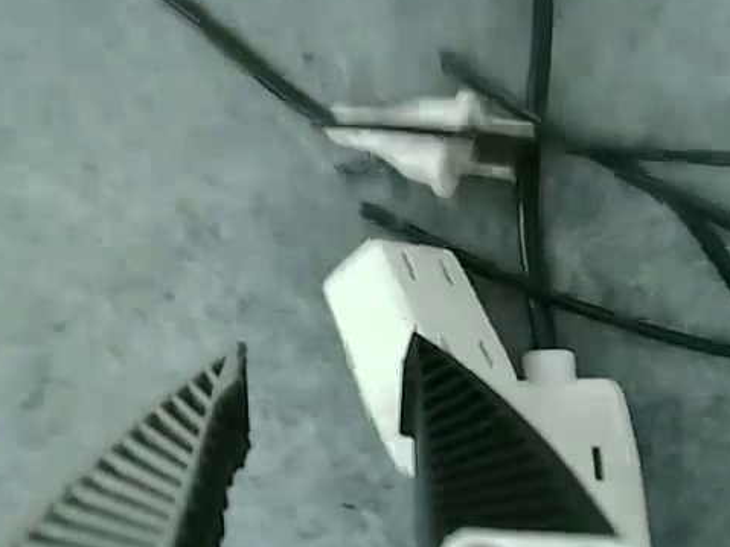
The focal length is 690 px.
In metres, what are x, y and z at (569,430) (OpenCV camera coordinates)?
(0.045, 0.035, 0.157)

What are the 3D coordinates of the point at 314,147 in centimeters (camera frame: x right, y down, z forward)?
(-1.4, -3.6, 19.3)

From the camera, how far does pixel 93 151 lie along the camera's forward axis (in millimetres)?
199

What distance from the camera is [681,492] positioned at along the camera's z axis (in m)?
0.17

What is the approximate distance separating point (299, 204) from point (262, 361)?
4.4cm

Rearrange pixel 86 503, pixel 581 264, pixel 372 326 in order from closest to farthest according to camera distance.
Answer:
1. pixel 86 503
2. pixel 372 326
3. pixel 581 264

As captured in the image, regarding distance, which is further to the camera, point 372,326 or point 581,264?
point 581,264

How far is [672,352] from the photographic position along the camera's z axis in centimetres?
17.6

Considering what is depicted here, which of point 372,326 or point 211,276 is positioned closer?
point 372,326

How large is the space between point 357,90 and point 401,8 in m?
0.03

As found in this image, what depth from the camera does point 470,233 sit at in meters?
0.18

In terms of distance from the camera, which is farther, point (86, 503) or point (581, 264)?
point (581, 264)

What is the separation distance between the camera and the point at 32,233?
196 millimetres

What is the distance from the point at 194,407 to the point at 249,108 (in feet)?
0.37

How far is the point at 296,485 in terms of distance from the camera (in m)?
0.18

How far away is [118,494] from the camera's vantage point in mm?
88

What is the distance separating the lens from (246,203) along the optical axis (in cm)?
19.2

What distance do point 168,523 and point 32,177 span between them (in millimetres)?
151

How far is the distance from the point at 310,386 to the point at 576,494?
0.326 ft

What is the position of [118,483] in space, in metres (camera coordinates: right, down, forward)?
(-0.033, 0.028, 0.090)

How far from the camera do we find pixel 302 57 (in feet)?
0.65

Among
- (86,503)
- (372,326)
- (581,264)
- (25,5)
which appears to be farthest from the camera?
(25,5)

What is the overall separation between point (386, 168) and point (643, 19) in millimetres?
80
